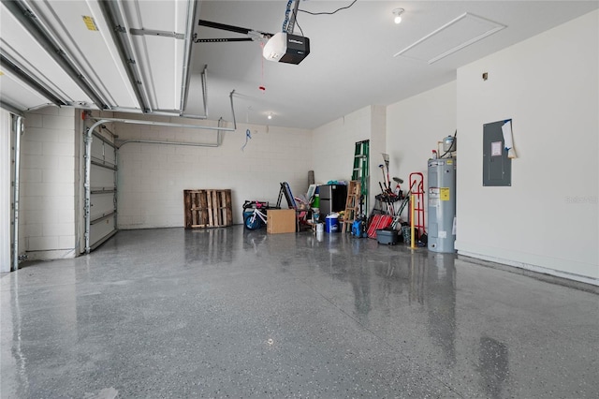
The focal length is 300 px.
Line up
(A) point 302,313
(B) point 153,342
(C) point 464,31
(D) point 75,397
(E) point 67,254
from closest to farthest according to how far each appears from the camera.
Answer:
(D) point 75,397, (B) point 153,342, (A) point 302,313, (C) point 464,31, (E) point 67,254

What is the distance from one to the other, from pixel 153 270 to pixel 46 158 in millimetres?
2466

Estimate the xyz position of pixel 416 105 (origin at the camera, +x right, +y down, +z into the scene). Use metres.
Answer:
(2.48, -1.99, 6.26)

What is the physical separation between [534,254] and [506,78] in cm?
242

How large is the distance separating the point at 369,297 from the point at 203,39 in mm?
3380

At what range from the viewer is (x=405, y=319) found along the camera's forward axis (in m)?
2.40

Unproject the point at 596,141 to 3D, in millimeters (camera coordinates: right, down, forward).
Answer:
(3275, -634, 3264)

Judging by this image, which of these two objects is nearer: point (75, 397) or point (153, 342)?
point (75, 397)

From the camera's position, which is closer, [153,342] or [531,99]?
[153,342]

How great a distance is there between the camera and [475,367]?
1761 mm

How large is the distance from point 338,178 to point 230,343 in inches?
270

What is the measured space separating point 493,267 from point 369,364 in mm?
3209

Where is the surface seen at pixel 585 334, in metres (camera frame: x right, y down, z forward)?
(2.11, 1.00, 2.19)

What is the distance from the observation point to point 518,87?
13.1ft

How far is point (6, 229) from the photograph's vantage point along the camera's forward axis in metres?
3.87

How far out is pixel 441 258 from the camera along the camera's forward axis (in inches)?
181

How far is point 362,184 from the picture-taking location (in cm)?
725

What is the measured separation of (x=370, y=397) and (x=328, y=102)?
6240 mm

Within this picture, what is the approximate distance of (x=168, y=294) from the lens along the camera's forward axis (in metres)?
3.01

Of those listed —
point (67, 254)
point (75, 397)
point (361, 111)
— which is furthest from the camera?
point (361, 111)

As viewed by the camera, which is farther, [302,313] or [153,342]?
[302,313]

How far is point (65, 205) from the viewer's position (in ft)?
14.9

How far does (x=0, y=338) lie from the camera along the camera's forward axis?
83.0 inches
